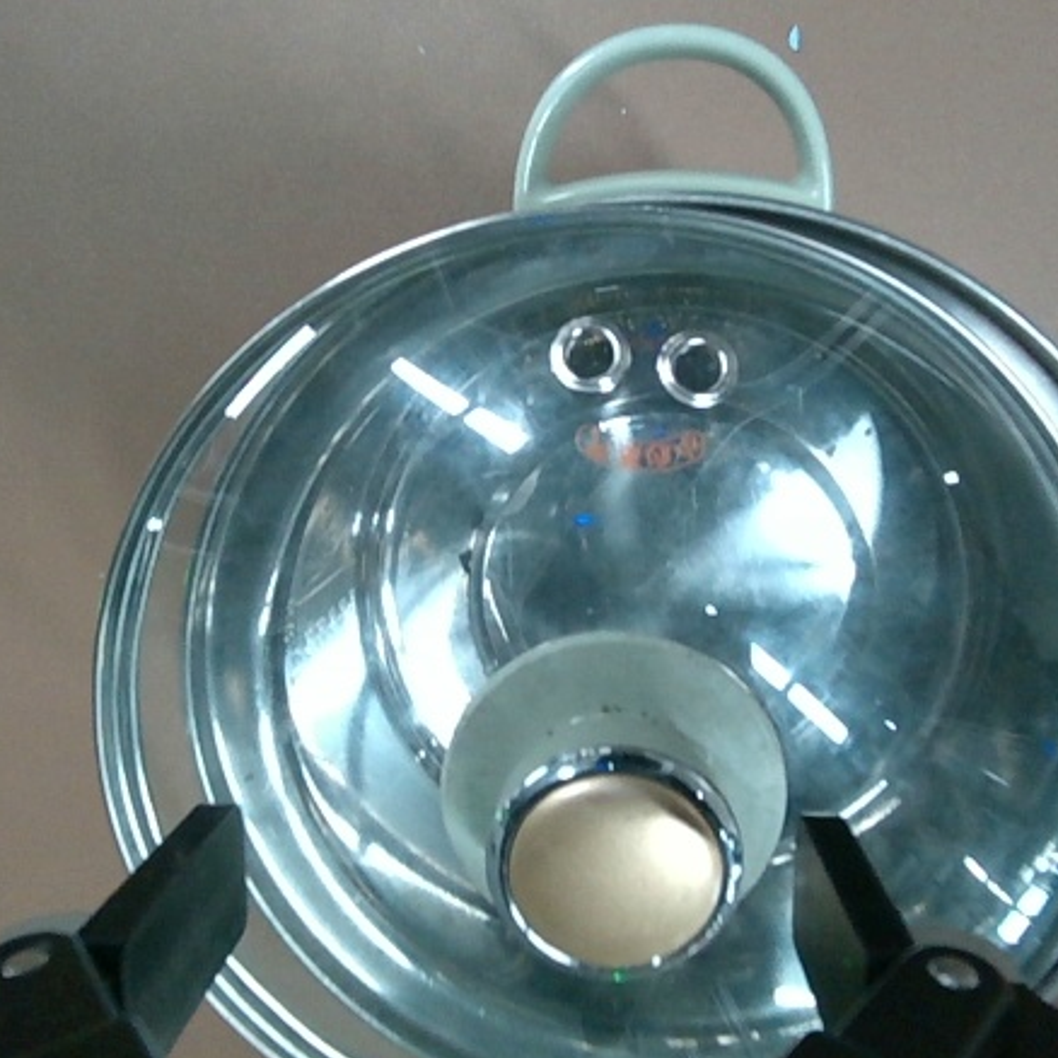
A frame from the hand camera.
<question>The tan knob — depth, in inches? Leave out the unit.</question>
<answer>6.2</answer>
<question>What's the tan knob's width, in inches? Leave out the unit.</question>
<answer>1.5</answer>
